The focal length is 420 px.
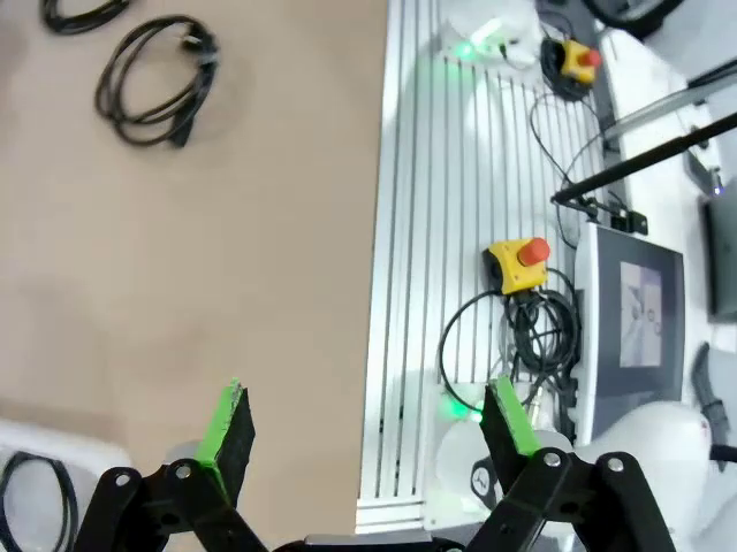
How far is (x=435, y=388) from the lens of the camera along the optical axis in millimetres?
618

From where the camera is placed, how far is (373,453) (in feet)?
1.918

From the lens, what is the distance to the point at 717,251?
2.667 ft

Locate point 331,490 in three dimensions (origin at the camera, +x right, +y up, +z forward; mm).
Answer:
(-39, -224, 414)

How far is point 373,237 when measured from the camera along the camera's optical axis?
458mm

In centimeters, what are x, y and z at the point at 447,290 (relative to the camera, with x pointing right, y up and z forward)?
(12.6, -0.9, 64.5)

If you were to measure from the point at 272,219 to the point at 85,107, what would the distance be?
266 millimetres

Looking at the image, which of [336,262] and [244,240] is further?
[336,262]

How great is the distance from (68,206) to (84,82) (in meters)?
0.157

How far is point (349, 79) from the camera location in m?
0.471

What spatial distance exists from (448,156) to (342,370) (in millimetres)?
422

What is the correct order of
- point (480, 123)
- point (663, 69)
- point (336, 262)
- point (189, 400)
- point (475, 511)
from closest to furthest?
point (189, 400), point (336, 262), point (475, 511), point (480, 123), point (663, 69)

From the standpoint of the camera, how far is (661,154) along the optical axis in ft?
1.449

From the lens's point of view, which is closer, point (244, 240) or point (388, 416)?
point (244, 240)

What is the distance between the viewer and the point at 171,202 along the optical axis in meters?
0.394

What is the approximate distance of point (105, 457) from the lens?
0.343 m

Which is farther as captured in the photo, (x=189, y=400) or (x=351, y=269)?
(x=351, y=269)

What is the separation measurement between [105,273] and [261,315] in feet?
0.562

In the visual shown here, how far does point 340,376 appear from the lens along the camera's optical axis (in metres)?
0.431

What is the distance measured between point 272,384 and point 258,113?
0.297 meters

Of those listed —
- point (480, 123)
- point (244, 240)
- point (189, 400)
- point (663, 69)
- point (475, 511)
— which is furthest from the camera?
point (663, 69)

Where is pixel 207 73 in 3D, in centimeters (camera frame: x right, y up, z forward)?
(-16.1, 21.5, 36.5)

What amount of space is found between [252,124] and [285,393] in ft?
0.962
